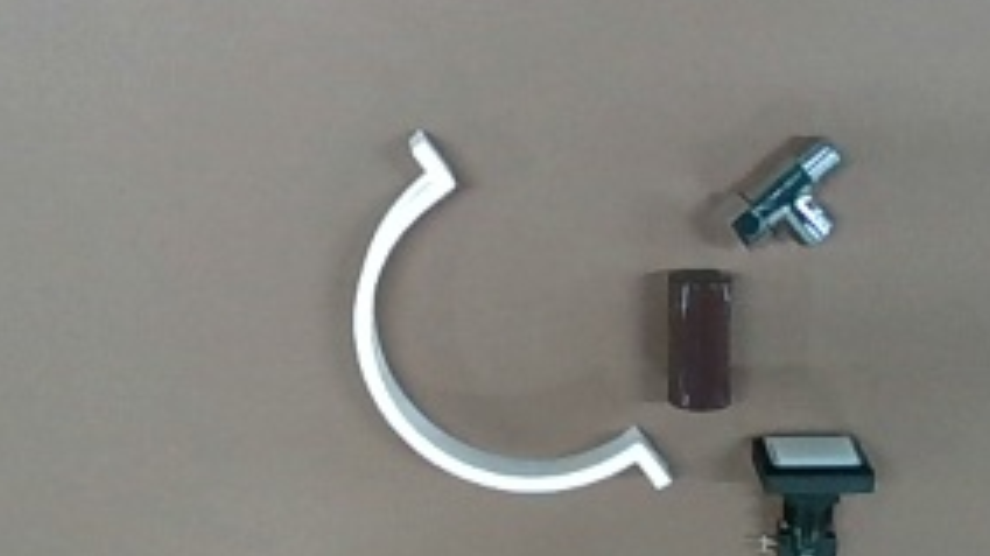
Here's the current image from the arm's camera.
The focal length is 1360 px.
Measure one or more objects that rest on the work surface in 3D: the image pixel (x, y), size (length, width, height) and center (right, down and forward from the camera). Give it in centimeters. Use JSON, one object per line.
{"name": "dark brown cylinder", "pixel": [697, 298], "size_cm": [6.3, 2.7, 2.5], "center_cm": [9.3, 2.6, 63.4]}
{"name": "white curved plastic strip", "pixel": [554, 473], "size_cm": [19.5, 9.2, 2.0], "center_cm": [-1.2, 3.8, 63.9]}

